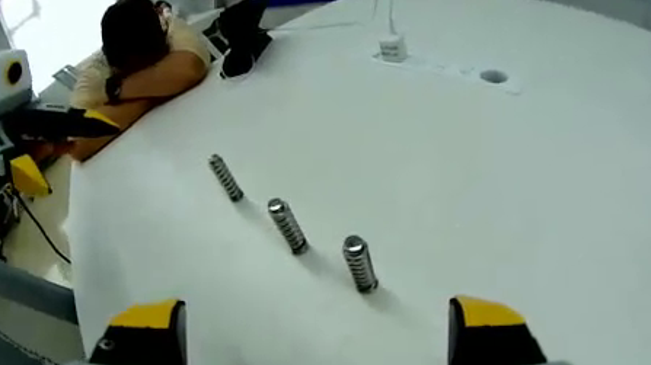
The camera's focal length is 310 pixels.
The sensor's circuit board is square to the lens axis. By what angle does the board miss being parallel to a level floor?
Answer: about 48 degrees
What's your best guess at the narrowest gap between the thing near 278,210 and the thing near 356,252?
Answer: about 5.8 centimeters
